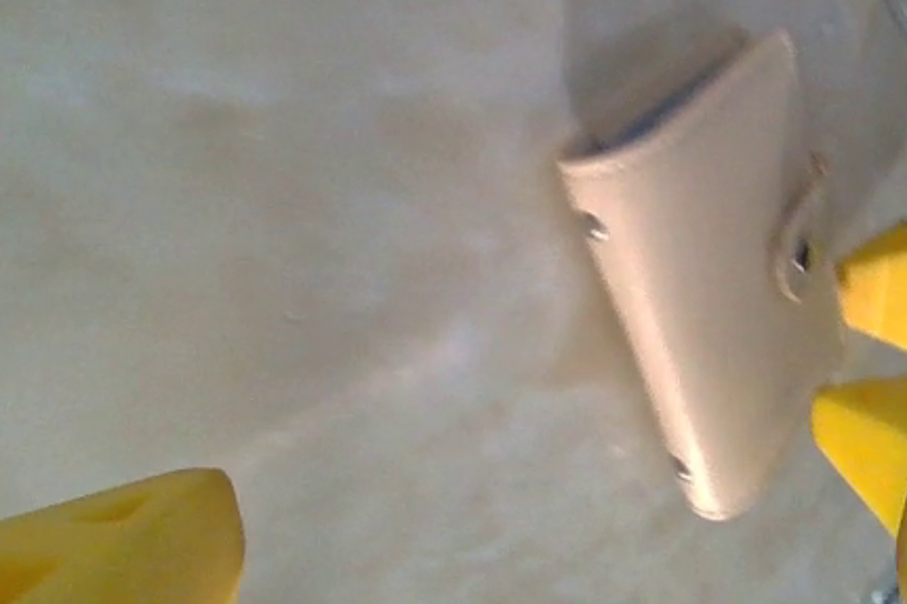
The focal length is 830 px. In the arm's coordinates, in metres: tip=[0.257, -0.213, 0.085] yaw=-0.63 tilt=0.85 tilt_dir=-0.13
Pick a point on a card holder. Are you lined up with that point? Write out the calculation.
Card holder: at (699, 207)
Going straight down, the gripper lands at: (278, 385)
Error right in the image ≈ 0.090 m
Error up in the image ≈ 0.029 m
Image right, in the arm's axes = (cos(yaw), sin(yaw)) = (cos(-0.63), sin(-0.63)) = (0.808, -0.589)
Image up, in the arm's axes = (-sin(yaw), cos(yaw)) = (0.589, 0.808)
Move = error right · image right + error up · image up = 0.090 · (0.808, -0.589) + 0.029 · (0.589, 0.808) = (0.090, -0.030) m
Goal = tip + move = (0.257, -0.213) + (0.090, -0.030) = (0.347, -0.243) m
Distance to move = √(0.090² + (-0.030)²) = 0.095 m
Lined up (within 0.02 m)? 0.095 ≥ 0.02, so no
